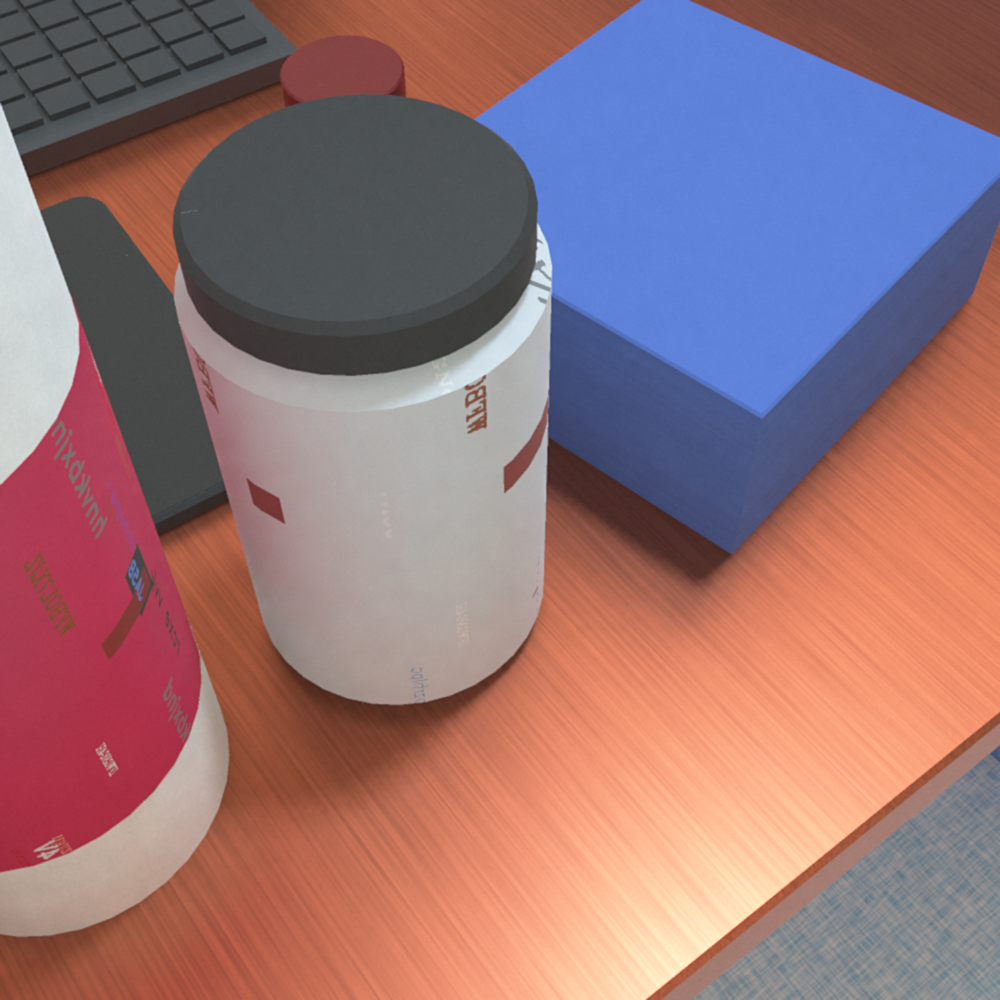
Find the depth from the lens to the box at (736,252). 38.6 centimetres
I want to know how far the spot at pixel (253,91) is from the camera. 53.8 centimetres
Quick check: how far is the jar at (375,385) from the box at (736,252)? 16.0 centimetres
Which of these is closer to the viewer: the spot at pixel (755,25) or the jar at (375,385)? the jar at (375,385)
